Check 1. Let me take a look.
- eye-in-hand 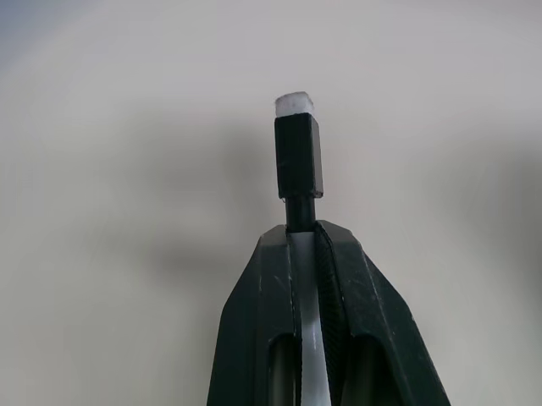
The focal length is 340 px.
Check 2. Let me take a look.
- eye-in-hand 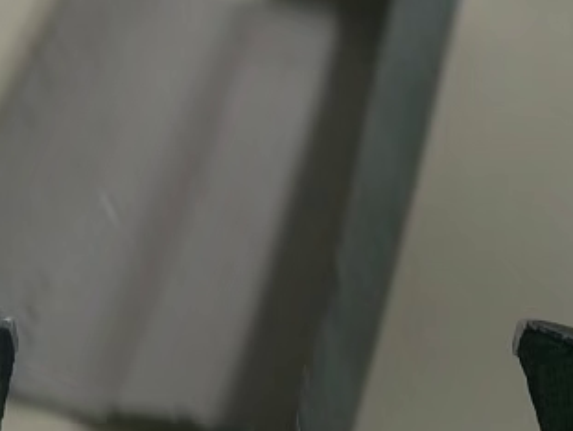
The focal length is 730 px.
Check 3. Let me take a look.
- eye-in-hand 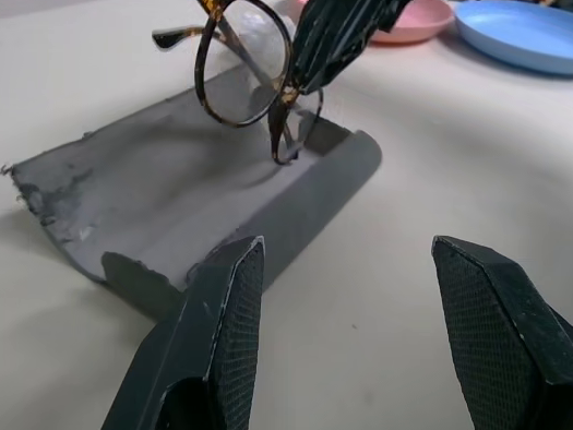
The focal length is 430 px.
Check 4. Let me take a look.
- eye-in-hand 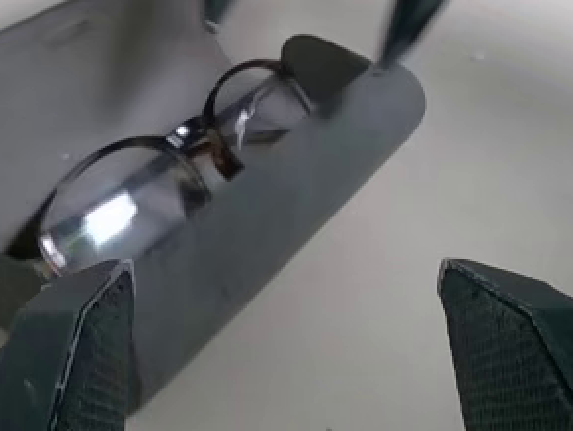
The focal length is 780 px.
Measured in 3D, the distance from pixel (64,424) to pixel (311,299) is 15.6 centimeters.
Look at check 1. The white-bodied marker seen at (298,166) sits 9.5 centimeters from the camera.
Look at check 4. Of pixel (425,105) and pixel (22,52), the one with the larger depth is pixel (425,105).
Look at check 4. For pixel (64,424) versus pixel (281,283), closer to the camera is pixel (64,424).
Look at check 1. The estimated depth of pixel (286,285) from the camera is 6.6 centimeters.
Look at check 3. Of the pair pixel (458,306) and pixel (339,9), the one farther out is pixel (339,9).
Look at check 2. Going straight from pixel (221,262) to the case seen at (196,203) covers 2.3 centimeters.
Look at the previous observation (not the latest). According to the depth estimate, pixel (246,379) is 7.9 centimeters from the camera.
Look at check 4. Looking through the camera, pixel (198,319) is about 18.8 centimeters away.
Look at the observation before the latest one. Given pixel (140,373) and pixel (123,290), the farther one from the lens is pixel (123,290).
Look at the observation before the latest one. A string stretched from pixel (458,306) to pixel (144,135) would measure 19.3 centimeters.
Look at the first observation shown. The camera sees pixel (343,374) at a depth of 6.3 centimeters.
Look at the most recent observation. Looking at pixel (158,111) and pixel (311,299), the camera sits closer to pixel (311,299).
